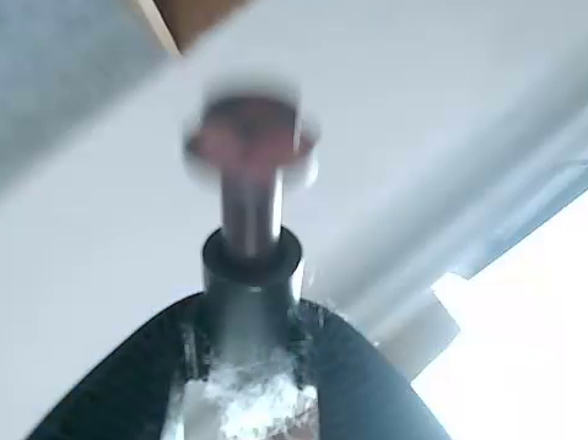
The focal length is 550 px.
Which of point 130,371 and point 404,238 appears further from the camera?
point 404,238

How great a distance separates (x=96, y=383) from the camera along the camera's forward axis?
94 mm

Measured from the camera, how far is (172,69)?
417 mm

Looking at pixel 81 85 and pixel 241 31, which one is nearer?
pixel 81 85

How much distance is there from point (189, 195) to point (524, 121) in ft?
0.944

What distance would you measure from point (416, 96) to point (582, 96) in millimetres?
159

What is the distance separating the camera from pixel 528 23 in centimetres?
45.2

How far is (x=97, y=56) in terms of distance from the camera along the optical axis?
1.057ft

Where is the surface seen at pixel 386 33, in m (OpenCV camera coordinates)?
(0.072, -0.147, 0.435)

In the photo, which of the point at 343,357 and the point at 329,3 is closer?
the point at 343,357

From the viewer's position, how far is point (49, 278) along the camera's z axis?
410 mm

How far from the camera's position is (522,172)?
48.4cm

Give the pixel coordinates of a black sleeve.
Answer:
[251,269]

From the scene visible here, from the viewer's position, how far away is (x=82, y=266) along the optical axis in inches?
16.24

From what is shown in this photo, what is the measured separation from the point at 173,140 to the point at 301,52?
120 mm

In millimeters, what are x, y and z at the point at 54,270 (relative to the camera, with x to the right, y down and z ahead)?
(-178, 37, 410)

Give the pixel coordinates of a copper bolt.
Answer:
[246, 147]

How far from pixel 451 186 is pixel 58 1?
1.093 feet

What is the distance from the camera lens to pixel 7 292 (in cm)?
40.6
